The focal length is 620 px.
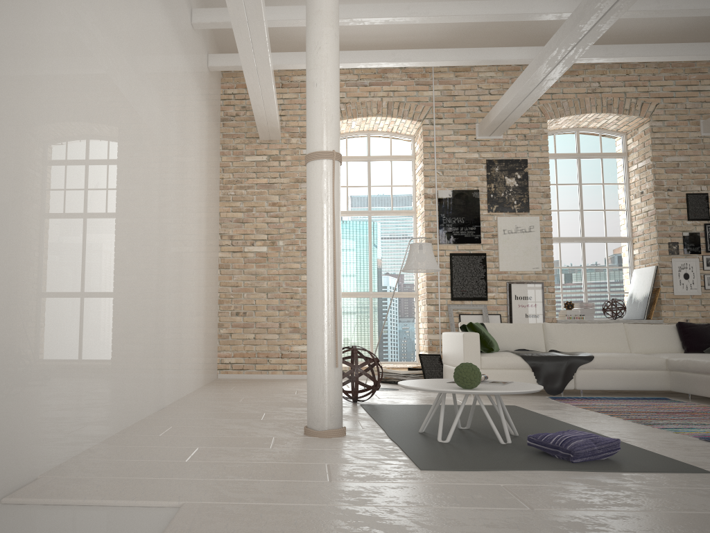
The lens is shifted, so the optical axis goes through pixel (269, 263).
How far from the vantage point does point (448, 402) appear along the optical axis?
601 cm

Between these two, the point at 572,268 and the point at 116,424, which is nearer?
the point at 116,424

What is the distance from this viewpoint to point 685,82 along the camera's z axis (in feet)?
29.2

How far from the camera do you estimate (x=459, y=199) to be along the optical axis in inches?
350

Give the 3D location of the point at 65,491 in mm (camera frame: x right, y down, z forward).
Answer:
(-881, 984, 2666)

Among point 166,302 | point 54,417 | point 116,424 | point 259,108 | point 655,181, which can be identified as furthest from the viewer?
point 655,181

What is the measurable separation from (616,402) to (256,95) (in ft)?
16.7

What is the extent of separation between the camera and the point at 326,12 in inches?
171

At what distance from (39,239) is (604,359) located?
19.6 ft

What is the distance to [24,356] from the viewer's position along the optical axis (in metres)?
2.81

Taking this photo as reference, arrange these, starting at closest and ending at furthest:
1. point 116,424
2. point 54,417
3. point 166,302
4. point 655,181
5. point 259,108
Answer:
point 54,417 → point 116,424 → point 166,302 → point 259,108 → point 655,181

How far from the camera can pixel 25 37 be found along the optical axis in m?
2.83

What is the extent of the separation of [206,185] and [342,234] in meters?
2.67

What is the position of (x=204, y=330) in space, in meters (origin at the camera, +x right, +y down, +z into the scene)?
(-0.82, 0.84, 7.79)

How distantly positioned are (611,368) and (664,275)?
9.85 ft

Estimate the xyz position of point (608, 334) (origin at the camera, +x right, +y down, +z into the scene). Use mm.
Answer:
(4004, 837, 7308)

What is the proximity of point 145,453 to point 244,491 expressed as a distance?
1.01m

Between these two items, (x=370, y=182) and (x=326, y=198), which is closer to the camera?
(x=326, y=198)

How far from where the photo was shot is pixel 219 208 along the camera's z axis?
911cm

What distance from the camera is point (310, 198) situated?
4241 mm

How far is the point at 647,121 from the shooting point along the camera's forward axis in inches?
352

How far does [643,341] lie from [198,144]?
18.8ft

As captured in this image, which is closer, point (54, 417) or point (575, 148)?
point (54, 417)
